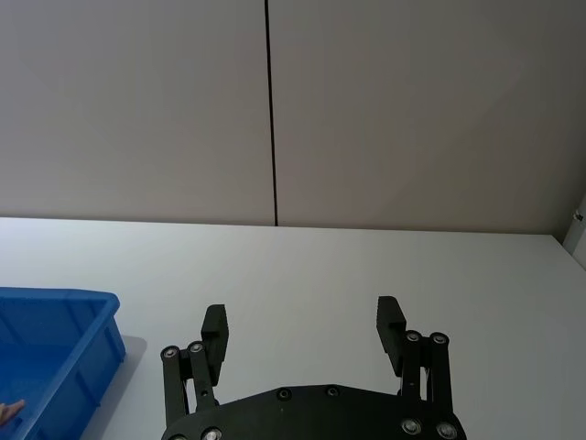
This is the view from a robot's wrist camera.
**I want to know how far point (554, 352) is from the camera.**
Somewhere near 36.3cm.

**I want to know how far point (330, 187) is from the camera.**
Somewhere near 54.4cm.

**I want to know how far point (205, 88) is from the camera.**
Somewhere near 48.3cm.

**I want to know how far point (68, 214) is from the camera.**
Somewhere near 61.1cm.

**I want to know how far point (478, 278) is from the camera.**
Somewhere near 46.4cm.

